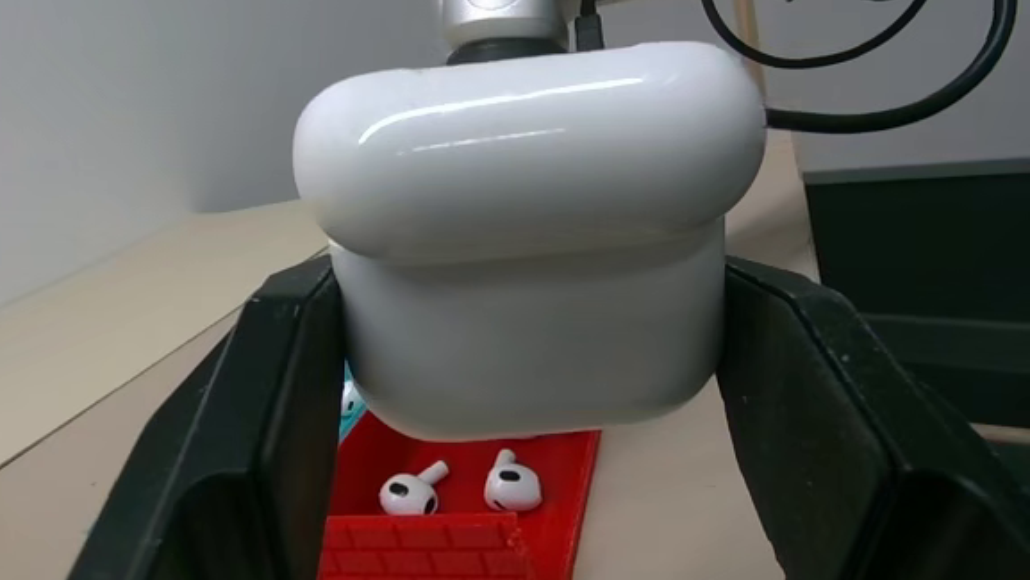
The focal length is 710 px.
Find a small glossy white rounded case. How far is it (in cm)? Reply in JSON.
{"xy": [520, 213], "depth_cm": 7.4}
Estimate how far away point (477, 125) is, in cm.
7.3
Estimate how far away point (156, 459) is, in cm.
6.3
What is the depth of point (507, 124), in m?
0.073
